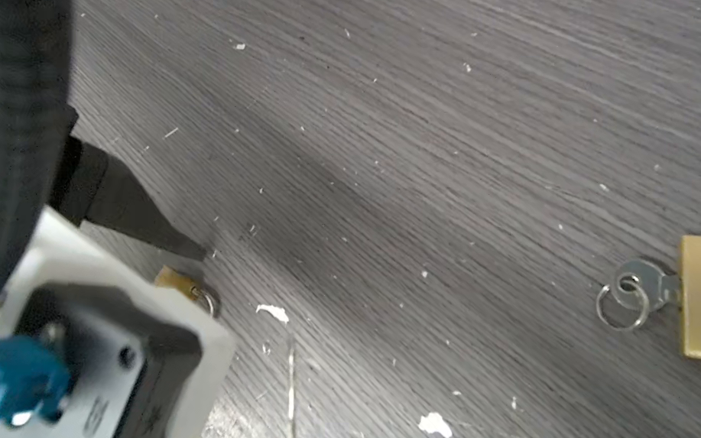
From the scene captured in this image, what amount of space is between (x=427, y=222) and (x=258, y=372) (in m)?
0.091

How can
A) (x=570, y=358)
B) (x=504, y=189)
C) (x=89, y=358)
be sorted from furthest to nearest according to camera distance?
(x=504, y=189) > (x=570, y=358) > (x=89, y=358)

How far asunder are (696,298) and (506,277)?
5.4 centimetres

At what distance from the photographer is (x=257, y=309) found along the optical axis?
0.224 m

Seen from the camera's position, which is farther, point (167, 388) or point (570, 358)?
point (570, 358)

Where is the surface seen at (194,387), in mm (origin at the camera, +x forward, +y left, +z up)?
(115, 36, -35)

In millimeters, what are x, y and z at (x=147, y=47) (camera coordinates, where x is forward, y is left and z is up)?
(293, 124, 98)

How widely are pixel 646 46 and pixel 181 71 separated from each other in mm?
221

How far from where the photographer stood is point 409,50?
0.763 ft

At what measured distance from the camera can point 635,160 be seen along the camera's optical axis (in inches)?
7.55

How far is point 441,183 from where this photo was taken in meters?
0.212

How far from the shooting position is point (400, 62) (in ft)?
0.764

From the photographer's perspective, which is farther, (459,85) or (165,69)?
(165,69)

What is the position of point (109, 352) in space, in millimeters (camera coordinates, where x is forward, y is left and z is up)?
(100, 48, -25)

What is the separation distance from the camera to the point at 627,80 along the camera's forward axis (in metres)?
0.199

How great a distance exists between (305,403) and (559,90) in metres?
0.151

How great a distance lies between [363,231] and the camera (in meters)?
0.217

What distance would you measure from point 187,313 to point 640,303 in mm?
141

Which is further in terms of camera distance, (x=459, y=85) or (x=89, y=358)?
(x=459, y=85)

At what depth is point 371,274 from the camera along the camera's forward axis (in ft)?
0.696

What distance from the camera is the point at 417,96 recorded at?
226 mm

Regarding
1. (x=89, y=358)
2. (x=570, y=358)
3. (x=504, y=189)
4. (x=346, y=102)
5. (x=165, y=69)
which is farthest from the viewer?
(x=165, y=69)

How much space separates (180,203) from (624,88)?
0.198m
